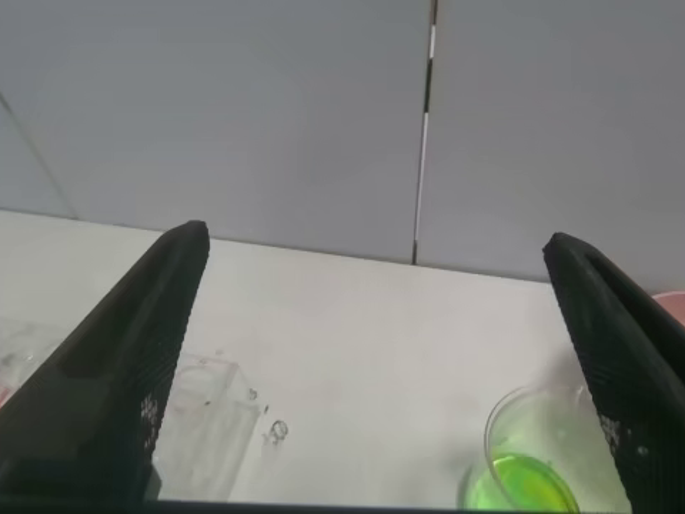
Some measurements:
### Less than 100 cm from the camera: is that where the spot at pixel 277,324 is? Reply YES or NO.
YES

### How far away from the viewer does the spot at pixel 513,313 sit?
~42.0 cm

### What is the depth value of the spot at pixel 52,222?
~55.4 cm

### Which is further into the scene, the spot at pixel 321,112 or the spot at pixel 10,160?
the spot at pixel 10,160

### How much distance separates the camera from the spot at pixel 485,349?
~39.7 cm

### From where this photo was taken, how far away is the spot at pixel 316,400?
~37.4 cm

### If you stretched a string from the spot at pixel 277,324 straight to the spot at pixel 10,160, how long would it be?
~35.6 cm

### What's the distance between the spot at pixel 52,222 and the spot at pixel 485,349?
~51.4 cm

